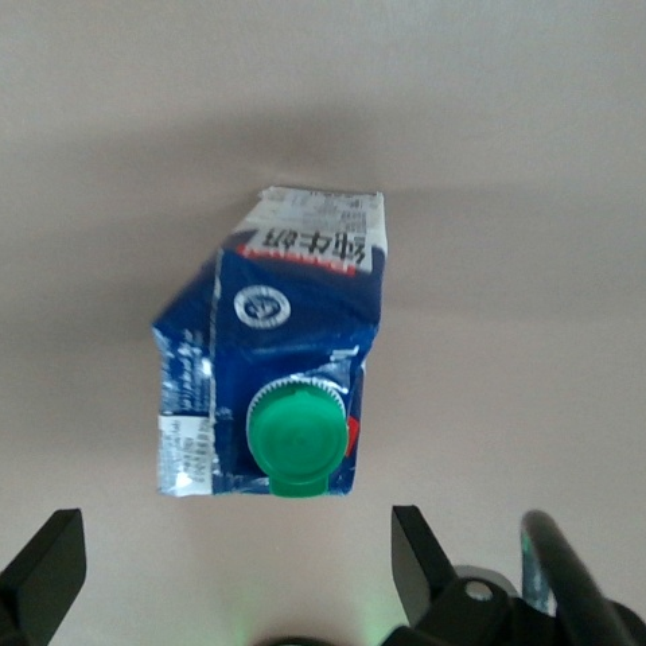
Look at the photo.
From the jaws, how far left or right is the green cap at pixel (298, 417) in cm? No need to be exact.
=> Right 2cm.
